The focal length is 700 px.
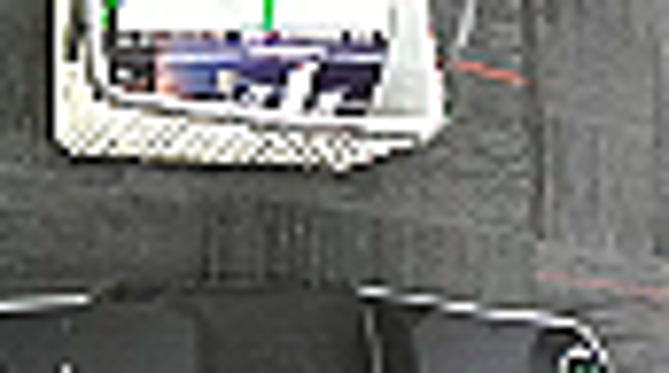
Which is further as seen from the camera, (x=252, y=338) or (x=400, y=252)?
(x=400, y=252)

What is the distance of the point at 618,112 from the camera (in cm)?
125.8

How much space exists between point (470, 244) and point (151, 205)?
0.474 metres

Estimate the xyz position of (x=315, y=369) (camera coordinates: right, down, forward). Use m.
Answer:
(-0.018, 0.150, 0.585)

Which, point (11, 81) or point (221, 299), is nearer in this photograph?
point (221, 299)

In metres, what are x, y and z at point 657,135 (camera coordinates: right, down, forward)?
(0.561, -0.091, 1.306)

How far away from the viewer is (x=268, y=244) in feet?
2.744

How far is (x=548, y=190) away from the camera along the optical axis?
112.7 centimetres

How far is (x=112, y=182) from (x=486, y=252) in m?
0.550

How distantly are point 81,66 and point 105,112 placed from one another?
0.045 m

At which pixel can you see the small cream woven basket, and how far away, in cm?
(245,3), 69.0 cm

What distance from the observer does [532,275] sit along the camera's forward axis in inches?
42.41

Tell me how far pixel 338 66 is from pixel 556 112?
0.638 metres

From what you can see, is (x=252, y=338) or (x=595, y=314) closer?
(x=252, y=338)

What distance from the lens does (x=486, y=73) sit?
109.2 centimetres

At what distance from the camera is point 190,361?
0.508 m

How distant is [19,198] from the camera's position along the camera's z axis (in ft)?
2.217

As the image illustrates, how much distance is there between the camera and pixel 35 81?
0.699m
